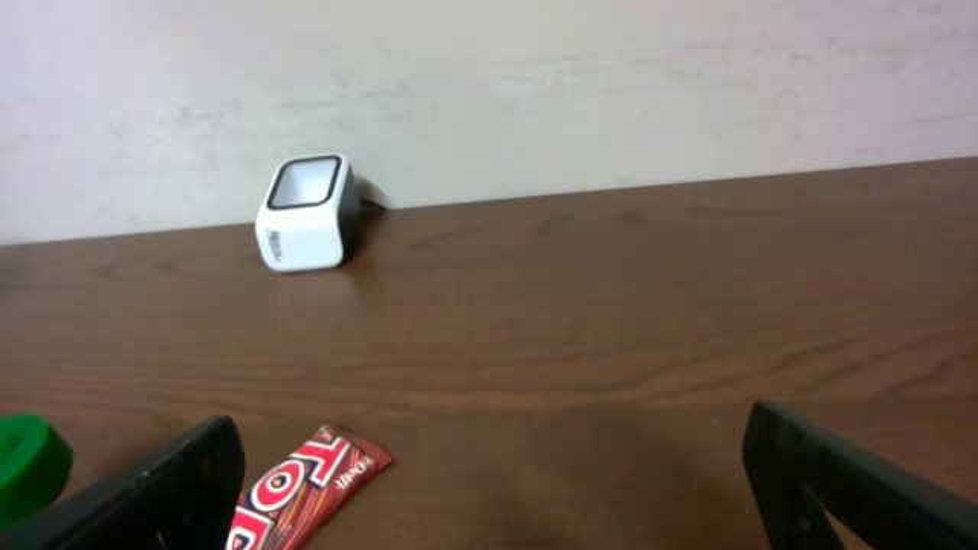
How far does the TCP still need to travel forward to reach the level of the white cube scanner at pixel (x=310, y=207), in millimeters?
387 millimeters.
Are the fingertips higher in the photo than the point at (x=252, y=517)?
Yes.
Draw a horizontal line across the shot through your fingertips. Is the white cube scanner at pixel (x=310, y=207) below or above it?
In the shot, the white cube scanner at pixel (x=310, y=207) is above the fingertips.
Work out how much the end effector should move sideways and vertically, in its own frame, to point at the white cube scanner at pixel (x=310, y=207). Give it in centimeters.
Shift 17.0 centimeters to the left and 6.9 centimeters down.
